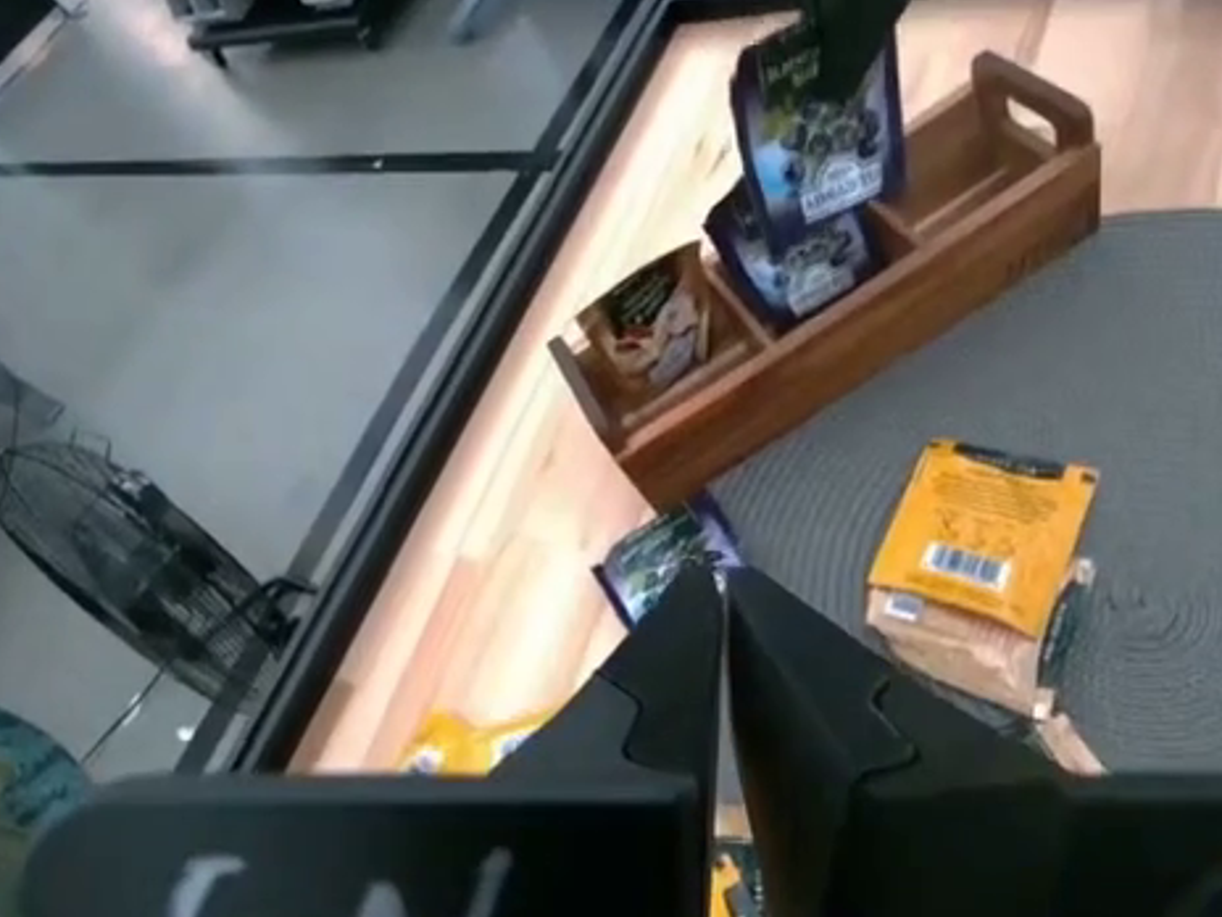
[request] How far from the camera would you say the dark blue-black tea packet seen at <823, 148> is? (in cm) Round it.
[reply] It's 29 centimeters away.
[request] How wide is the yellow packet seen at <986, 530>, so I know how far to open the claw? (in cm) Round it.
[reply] 6 centimeters, roughly.
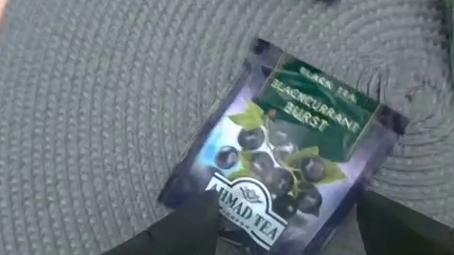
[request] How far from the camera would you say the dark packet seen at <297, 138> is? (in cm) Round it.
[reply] It's 11 centimeters away.
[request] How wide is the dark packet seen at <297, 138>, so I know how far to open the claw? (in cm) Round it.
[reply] 6 centimeters, roughly.
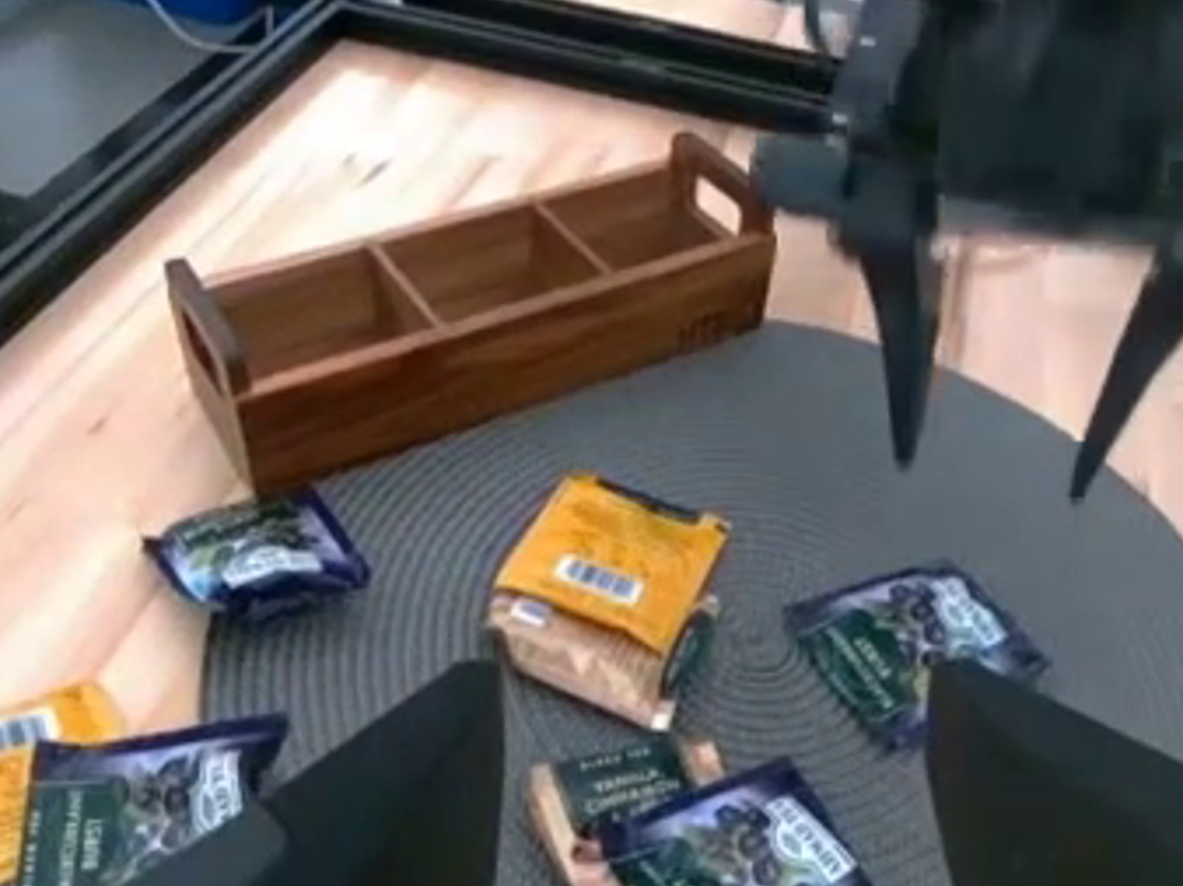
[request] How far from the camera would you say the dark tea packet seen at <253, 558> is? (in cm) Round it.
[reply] It's 38 centimeters away.
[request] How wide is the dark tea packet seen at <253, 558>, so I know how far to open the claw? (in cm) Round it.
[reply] 6 centimeters, roughly.
